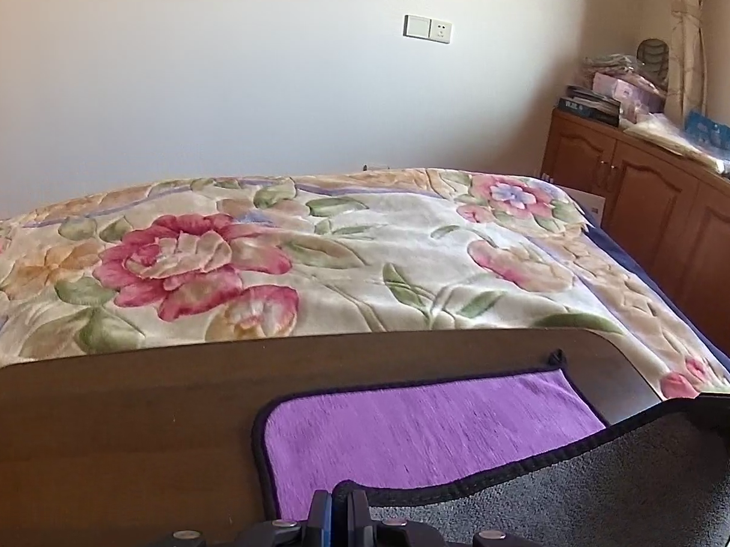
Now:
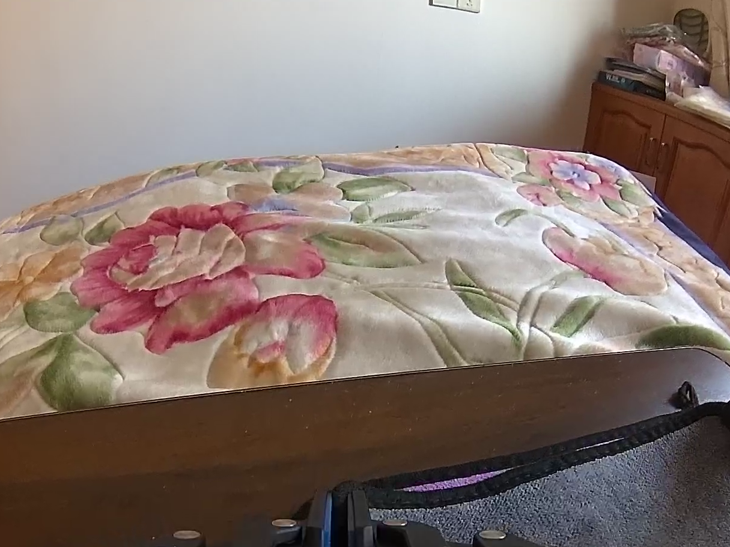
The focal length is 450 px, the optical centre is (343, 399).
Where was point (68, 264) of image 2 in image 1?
[88, 256]
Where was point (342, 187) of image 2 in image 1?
[309, 205]
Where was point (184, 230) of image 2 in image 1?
[182, 234]
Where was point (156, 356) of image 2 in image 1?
[167, 323]
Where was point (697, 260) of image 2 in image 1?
[611, 266]
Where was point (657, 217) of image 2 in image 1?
[584, 232]
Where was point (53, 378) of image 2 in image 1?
[90, 334]
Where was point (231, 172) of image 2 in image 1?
[219, 188]
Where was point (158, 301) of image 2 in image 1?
[166, 286]
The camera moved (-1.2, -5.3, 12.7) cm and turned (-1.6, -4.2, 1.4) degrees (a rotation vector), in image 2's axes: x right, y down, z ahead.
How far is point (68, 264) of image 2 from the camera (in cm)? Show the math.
Match in image 1: (88, 256)
Lens distortion: too large to triangulate
Depth by eye ≈ 41.3 cm
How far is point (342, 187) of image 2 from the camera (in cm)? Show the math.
Match in image 1: (309, 205)
Lens distortion: too large to triangulate
Depth by eye ≈ 53.6 cm
